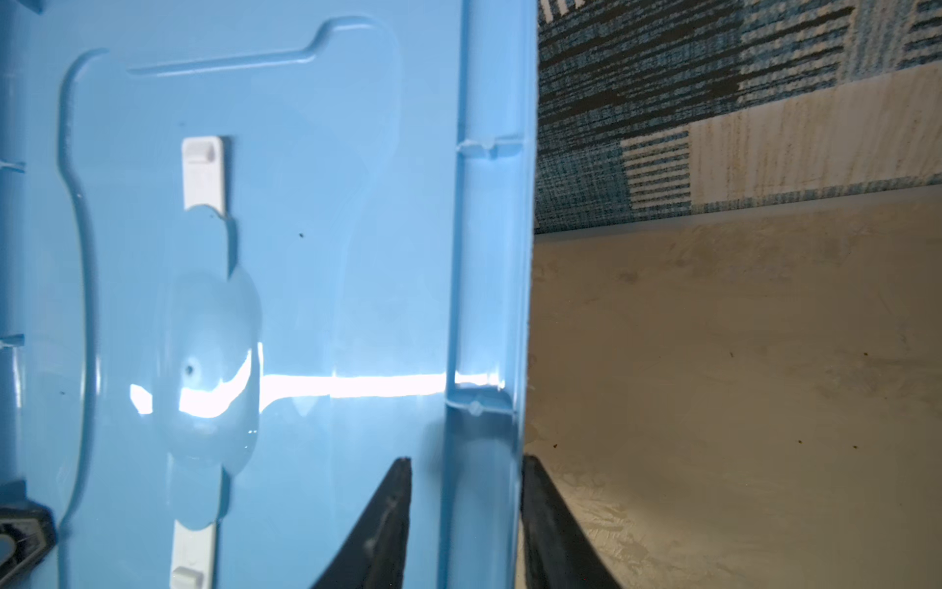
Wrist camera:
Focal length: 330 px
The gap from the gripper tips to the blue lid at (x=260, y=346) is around 3.7 in.
